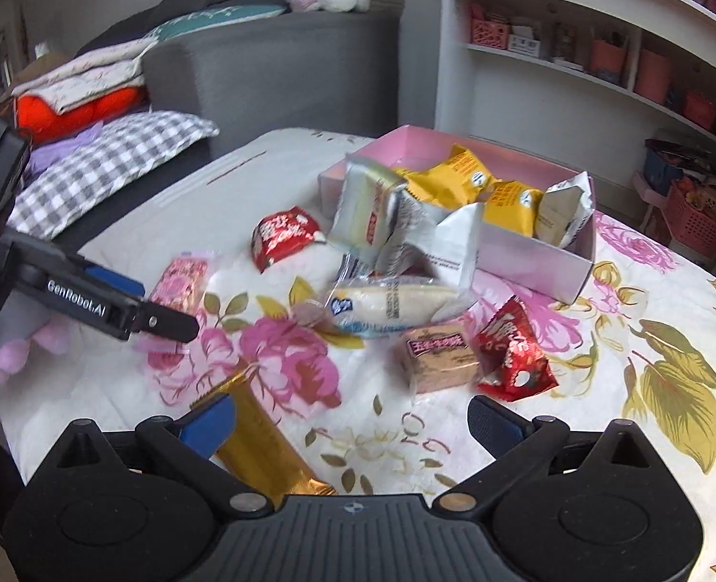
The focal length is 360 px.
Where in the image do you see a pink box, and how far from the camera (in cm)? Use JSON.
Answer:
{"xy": [532, 257], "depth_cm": 25.5}

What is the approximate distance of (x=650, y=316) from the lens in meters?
0.248

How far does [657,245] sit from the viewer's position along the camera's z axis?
1.107 ft

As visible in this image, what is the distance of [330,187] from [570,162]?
111.3cm

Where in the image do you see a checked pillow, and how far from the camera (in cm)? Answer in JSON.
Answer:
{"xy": [112, 159], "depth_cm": 39.6}

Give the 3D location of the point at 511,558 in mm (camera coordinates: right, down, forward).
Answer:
(23, 39, 38)

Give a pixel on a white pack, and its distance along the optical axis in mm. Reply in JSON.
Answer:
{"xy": [566, 209], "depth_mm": 260}

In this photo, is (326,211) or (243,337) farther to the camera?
(326,211)

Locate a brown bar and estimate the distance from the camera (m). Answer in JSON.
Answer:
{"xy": [438, 357], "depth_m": 0.201}

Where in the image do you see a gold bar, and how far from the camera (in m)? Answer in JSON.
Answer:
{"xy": [262, 444], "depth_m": 0.168}

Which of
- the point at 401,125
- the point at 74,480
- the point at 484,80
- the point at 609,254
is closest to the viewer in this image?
the point at 74,480

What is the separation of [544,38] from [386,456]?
3.783 feet

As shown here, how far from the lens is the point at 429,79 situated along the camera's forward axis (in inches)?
41.78

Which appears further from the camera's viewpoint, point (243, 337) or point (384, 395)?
point (243, 337)

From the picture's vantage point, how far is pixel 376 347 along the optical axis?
0.235 metres

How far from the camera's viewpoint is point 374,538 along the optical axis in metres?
0.045

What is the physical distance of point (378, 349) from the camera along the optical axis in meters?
0.234

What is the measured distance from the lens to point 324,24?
0.660 metres

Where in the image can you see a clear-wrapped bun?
(387, 303)

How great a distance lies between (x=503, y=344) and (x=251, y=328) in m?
0.171

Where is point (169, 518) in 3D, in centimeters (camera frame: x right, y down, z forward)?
(-3.1, 3.7, 4.4)

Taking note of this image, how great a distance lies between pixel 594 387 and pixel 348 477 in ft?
0.578

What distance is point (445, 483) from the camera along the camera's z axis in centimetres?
16.4
